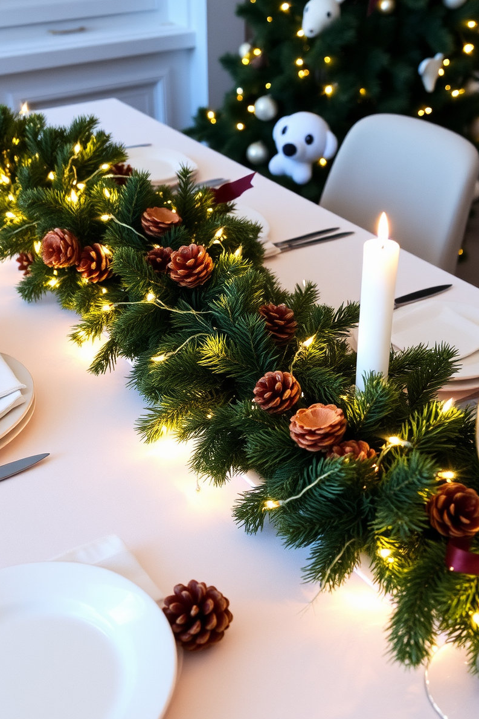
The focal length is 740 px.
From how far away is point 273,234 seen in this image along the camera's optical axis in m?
1.24

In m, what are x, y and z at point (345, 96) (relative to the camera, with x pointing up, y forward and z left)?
(0.85, 2.41, -0.35)

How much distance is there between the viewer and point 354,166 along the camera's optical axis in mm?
1606

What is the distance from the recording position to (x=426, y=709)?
538 millimetres

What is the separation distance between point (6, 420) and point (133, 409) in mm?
139

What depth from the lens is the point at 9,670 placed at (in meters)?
0.56

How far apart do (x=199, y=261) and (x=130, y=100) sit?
7.85 ft

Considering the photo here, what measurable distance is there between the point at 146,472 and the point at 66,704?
0.87 ft

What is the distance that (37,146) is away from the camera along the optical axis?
3.86ft

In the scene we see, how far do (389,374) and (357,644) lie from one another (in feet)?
0.86

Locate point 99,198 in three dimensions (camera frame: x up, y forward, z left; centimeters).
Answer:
(21, 98, 19)

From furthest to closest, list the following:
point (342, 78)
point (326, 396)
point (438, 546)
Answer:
point (342, 78) > point (326, 396) > point (438, 546)

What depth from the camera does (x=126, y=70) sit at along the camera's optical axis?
9.47ft

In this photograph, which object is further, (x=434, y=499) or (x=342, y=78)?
(x=342, y=78)

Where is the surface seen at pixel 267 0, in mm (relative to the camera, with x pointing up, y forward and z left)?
(1222, 2523, -95)

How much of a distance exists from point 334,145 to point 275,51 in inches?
17.8

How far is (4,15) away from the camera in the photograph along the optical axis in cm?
262

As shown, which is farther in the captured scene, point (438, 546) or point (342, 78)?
point (342, 78)

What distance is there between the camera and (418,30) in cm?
240

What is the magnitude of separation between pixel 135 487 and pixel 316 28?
80.3 inches

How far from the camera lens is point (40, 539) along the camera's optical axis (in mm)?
679

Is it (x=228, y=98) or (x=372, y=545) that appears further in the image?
(x=228, y=98)

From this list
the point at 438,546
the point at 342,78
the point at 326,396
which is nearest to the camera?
the point at 438,546
